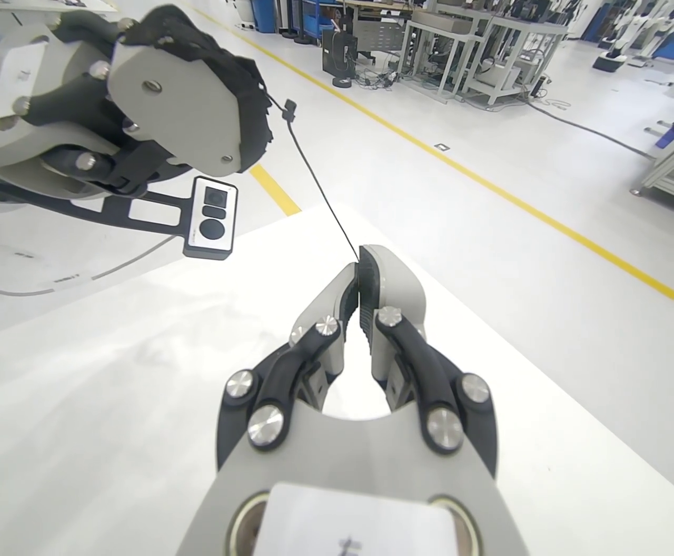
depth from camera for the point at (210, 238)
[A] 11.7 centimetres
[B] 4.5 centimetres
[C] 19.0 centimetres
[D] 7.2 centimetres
[C] 19.0 centimetres
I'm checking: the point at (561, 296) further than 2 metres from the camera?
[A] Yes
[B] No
[B] No
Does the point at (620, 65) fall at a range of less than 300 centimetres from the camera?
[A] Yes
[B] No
[B] No
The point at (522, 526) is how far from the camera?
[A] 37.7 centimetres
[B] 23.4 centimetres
[B] 23.4 centimetres
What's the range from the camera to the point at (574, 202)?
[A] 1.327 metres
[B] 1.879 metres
[B] 1.879 metres
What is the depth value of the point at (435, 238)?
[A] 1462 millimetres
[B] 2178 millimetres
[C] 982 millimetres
[A] 1462 millimetres
